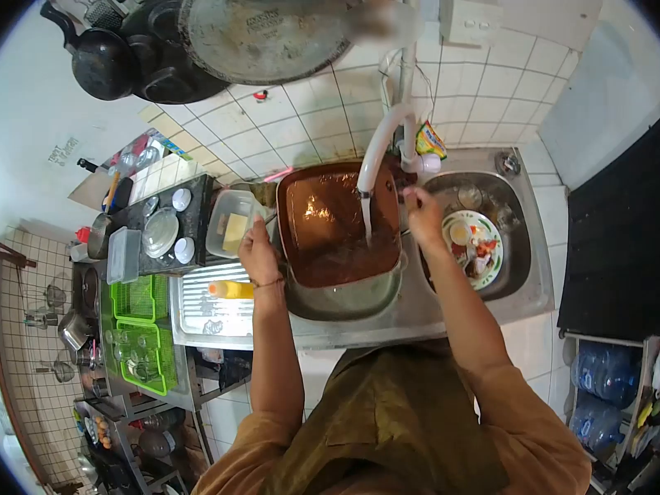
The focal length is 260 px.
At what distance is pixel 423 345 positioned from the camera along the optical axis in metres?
0.546

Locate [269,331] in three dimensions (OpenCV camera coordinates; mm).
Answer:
(-92, 127, 361)

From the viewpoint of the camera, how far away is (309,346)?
611mm

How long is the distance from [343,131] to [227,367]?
32.31 inches

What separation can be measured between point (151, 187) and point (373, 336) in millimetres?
916

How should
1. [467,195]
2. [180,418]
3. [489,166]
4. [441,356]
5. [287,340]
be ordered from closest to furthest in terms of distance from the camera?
[287,340], [441,356], [489,166], [467,195], [180,418]

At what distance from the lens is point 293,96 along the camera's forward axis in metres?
0.434

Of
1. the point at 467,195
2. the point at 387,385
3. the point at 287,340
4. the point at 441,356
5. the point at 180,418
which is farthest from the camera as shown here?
the point at 180,418

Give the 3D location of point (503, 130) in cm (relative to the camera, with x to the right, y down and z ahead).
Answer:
(47.8, -32.7, 52.8)

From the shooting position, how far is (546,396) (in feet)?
2.950

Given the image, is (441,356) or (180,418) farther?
(180,418)

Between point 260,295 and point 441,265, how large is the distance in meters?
0.303

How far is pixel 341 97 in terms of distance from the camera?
453 mm

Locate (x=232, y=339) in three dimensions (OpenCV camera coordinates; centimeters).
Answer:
(-28.9, 27.1, 67.6)

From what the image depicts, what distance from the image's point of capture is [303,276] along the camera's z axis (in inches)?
21.31

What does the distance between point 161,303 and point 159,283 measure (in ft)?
0.293

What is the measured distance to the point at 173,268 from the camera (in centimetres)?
60.3

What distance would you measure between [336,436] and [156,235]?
653 mm

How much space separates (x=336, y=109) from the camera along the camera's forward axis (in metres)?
0.488

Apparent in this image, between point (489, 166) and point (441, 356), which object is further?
point (489, 166)

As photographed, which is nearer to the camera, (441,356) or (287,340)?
(287,340)

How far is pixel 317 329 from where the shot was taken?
2.048 feet

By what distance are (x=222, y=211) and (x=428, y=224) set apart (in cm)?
52.6
